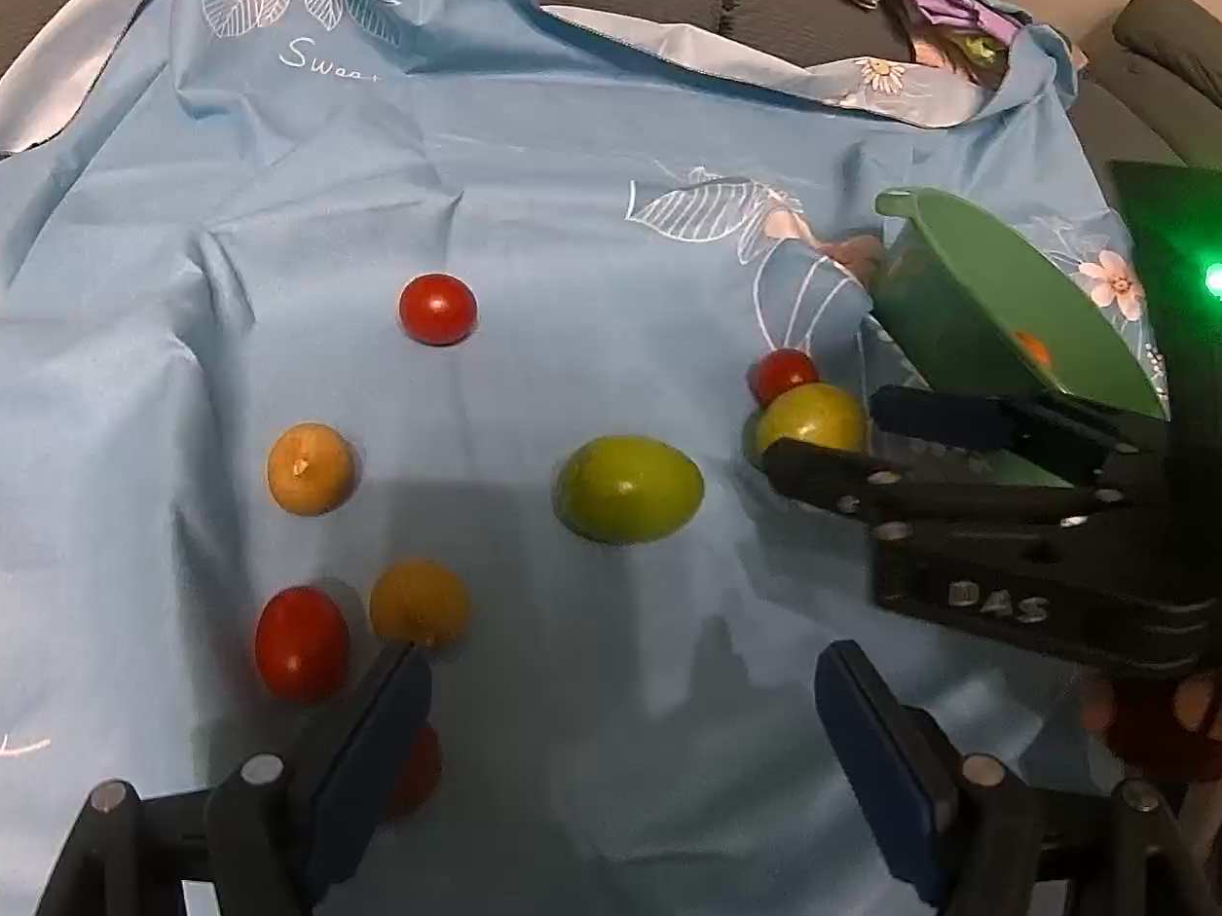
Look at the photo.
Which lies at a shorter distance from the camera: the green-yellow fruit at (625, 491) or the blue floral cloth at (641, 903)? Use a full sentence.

Of the green-yellow fruit at (625, 491) and the blue floral cloth at (641, 903), nearest the camera position is the blue floral cloth.

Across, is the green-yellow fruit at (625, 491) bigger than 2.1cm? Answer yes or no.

yes

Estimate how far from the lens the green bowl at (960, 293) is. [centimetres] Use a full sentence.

The green bowl at (960, 293) sits 21cm from the camera.

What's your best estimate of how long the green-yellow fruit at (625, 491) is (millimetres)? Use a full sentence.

The longest measurement of the green-yellow fruit at (625, 491) is around 45mm.

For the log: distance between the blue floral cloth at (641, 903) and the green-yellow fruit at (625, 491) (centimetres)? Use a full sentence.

The blue floral cloth at (641, 903) and the green-yellow fruit at (625, 491) are 11cm apart.

